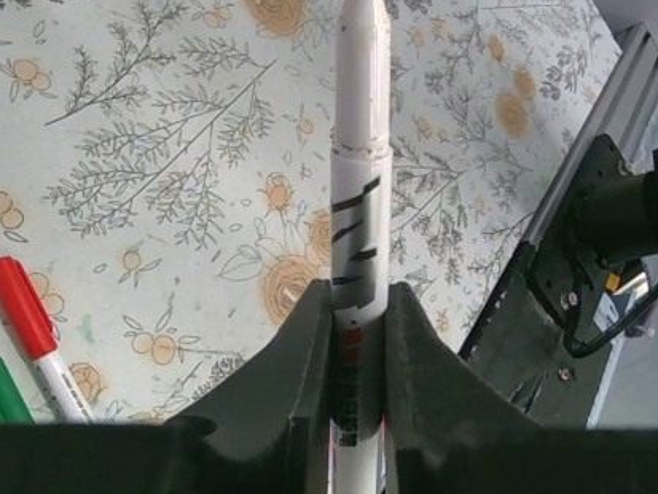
Tell me the distance from the camera to the spot at pixel (107, 392). Tell me briefly.
Somewhere near 0.294 meters.

Which object has the greater depth, the spot at pixel (501, 19) or the spot at pixel (204, 317)? Tell me briefly.
The spot at pixel (501, 19) is more distant.

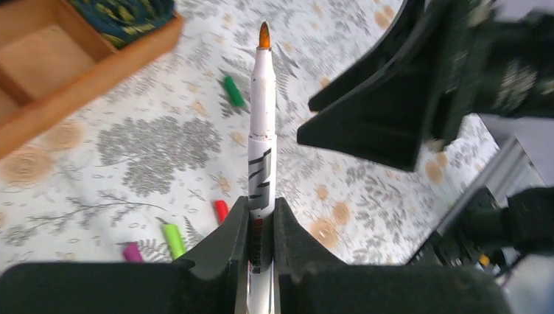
Tell me the distance from the camera to the spot at pixel (102, 195). Tell me briefly.
Somewhere near 0.299 meters.

Which object has the greater depth, the spot at pixel (367, 211) or the spot at pixel (155, 228)? Tell me briefly.
The spot at pixel (367, 211) is more distant.

